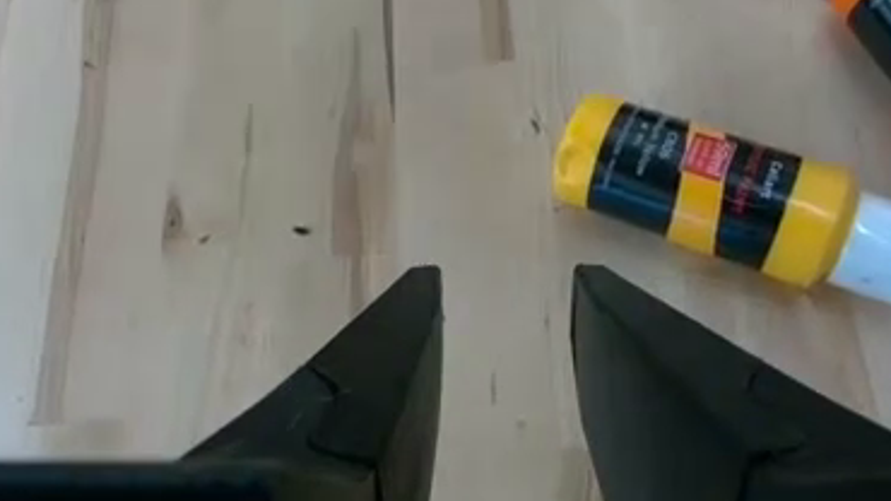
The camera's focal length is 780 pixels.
If only the yellow tube can be moved, which way, left or right, should it go in the camera image to line up with the gripper?
Left.

Facing the same way as the lens, would the yellow tube be off to your right or left?
Right.

